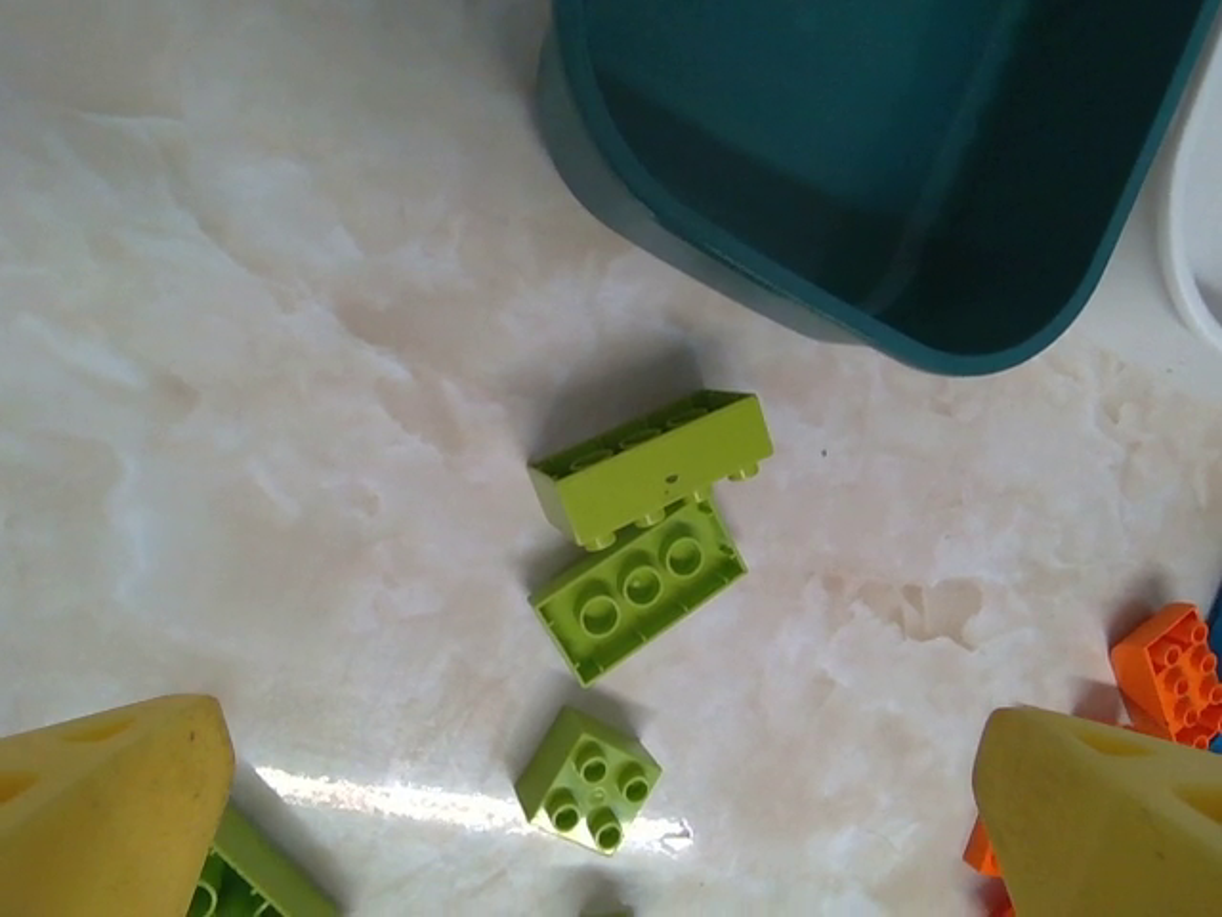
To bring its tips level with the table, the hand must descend 13.6cm.
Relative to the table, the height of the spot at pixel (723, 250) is 6.6cm.
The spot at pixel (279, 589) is 0.0cm above the table.
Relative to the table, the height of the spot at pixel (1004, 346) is 6.3cm.
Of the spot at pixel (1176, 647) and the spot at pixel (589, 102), the spot at pixel (1176, 647) is lower.
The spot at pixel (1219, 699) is 2.1cm above the table.
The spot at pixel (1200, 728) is 1.8cm above the table.
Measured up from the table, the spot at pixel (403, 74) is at 0.0cm.
